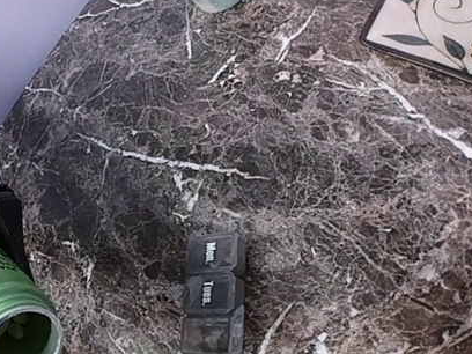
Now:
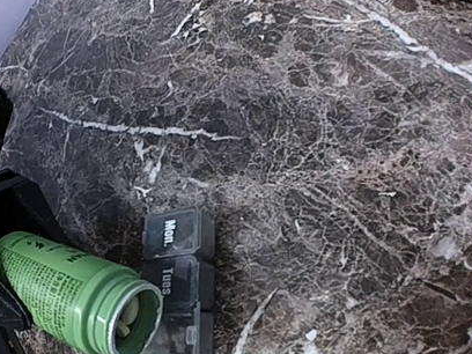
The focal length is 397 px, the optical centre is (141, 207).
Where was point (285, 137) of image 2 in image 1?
[306, 180]
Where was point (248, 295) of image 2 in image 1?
[271, 305]
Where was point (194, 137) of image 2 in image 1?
[229, 174]
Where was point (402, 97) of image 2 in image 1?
[400, 155]
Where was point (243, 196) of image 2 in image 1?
[270, 226]
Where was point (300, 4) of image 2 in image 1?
[323, 68]
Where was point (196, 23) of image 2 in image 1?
[231, 74]
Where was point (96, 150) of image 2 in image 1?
[136, 178]
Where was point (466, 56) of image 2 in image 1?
[454, 124]
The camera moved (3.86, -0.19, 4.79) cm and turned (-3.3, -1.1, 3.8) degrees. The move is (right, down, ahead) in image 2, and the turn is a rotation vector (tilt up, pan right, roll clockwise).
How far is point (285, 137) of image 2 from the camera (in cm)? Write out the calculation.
Match in image 1: (306, 180)
Lens distortion: too large to triangulate
Depth ≈ 21.6 cm
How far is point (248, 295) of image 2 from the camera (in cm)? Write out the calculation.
Match in image 1: (271, 305)
Lens distortion: too large to triangulate
Depth ≈ 20.3 cm
